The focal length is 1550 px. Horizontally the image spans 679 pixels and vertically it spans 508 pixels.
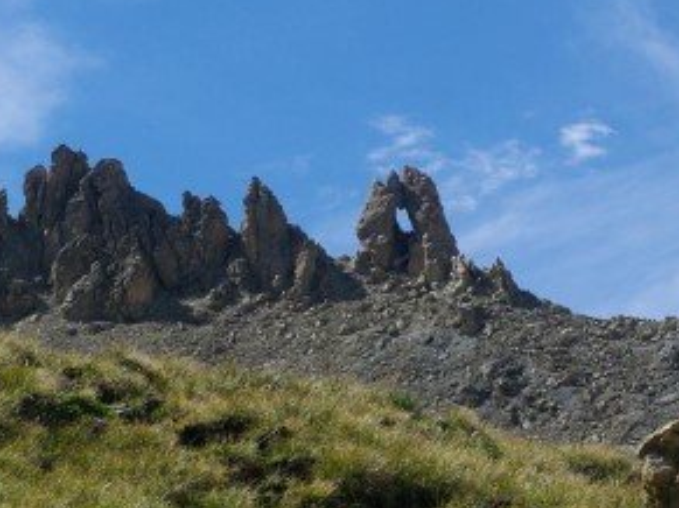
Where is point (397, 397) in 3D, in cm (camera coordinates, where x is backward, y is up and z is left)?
(-2524, -236, -96)

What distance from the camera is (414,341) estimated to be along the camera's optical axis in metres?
74.3

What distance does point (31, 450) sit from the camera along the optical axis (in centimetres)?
1832

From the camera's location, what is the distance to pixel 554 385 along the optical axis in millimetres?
65233

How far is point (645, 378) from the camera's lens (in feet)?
214

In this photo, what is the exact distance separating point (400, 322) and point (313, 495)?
2383 inches

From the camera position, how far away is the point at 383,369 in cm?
7167

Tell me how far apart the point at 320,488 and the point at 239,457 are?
1576 mm

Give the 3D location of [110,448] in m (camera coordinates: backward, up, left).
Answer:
(-18.83, -2.39, 2.80)

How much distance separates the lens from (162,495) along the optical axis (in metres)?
17.0

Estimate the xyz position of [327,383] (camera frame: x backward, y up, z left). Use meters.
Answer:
(-25.15, -2.12, 0.19)

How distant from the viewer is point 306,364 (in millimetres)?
75880

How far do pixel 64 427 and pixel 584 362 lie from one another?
50.6m

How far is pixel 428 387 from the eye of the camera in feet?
222

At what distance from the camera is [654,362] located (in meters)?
66.7

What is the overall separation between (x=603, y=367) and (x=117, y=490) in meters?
52.2
